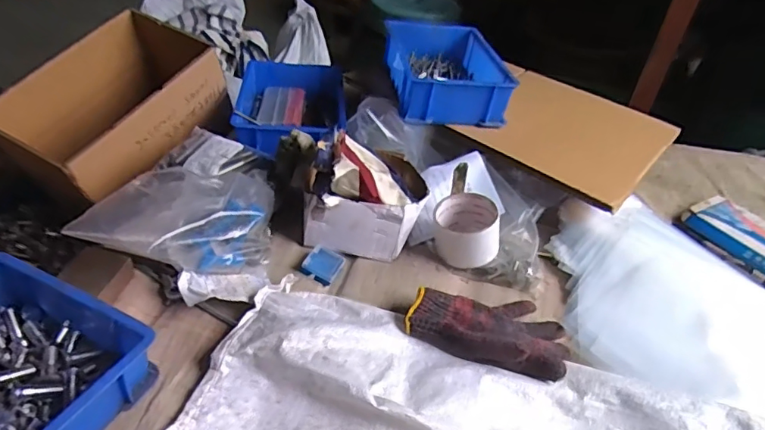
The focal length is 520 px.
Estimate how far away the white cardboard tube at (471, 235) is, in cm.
68.6
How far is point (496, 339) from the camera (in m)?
0.565
